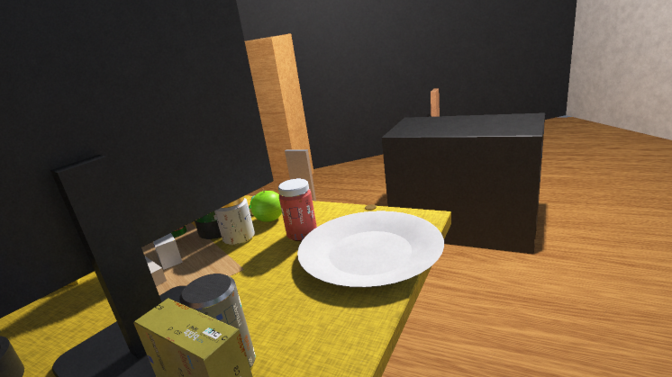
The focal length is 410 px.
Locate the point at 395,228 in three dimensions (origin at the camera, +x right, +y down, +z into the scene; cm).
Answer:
(11.1, 7.5, 78.3)

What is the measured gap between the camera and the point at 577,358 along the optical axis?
160.2 cm

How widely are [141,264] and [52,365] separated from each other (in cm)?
20.6

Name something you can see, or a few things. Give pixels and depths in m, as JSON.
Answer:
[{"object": "plate", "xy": [370, 248], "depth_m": 0.733}, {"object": "jar", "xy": [296, 209], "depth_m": 0.766}, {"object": "monitor", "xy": [44, 139], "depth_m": 0.438}]

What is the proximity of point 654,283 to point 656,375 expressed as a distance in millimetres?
591

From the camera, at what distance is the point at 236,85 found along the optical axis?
2.052 ft

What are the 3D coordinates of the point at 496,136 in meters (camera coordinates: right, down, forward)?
(0.799, -0.259, 2.107)

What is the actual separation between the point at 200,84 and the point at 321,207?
43.4cm

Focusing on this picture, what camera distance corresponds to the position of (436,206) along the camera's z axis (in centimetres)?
239.9

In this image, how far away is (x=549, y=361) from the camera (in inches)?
63.19

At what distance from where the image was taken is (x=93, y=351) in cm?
55.6

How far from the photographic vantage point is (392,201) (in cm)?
251.3

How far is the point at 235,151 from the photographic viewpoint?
64.1 cm

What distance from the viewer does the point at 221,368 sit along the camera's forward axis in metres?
0.311
